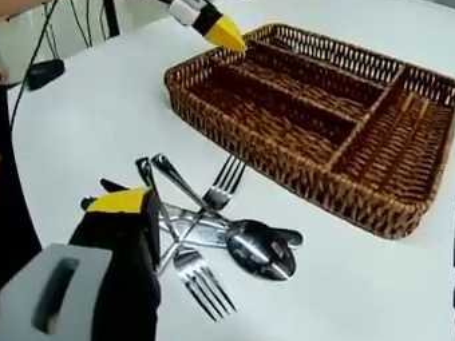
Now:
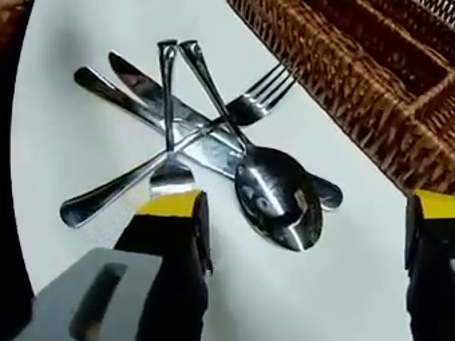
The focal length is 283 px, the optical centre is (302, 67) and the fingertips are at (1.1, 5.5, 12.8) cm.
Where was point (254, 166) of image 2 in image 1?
[237, 234]
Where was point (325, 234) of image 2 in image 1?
[299, 264]
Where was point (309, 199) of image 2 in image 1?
[282, 246]
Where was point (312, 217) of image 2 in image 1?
[287, 257]
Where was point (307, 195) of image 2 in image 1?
[280, 244]
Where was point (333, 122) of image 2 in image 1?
[281, 187]
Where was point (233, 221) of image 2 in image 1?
[235, 274]
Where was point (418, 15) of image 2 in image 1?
[327, 75]
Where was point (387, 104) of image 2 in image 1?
[309, 168]
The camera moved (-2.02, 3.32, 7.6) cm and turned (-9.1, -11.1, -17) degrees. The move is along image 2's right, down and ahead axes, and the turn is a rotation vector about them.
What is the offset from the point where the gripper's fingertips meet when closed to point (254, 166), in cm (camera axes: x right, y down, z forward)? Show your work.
Match in image 1: (237, 234)
Lens distortion: too large to triangulate
Depth ≈ 15.6 cm
Right of the camera ≈ -2.8 cm
Down from the camera ≈ 5.8 cm
From the fingertips = (right, down, depth) - fingertips = (-2.8, 5.8, 15.6) - (1.1, 5.5, 12.8) = (-3.9, 0.3, 2.8) cm
Between the fingers? no
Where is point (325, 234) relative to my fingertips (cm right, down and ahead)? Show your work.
Match in image 1: (299, 264)
Lens distortion: too large to triangulate
Depth ≈ 14.2 cm
Right of the camera ≈ 1.3 cm
Down from the camera ≈ 9.7 cm
From the fingertips = (right, down, depth) - fingertips = (1.3, 9.7, 14.2) - (1.1, 5.5, 12.8) = (0.2, 4.2, 1.4) cm
Between the fingers? no
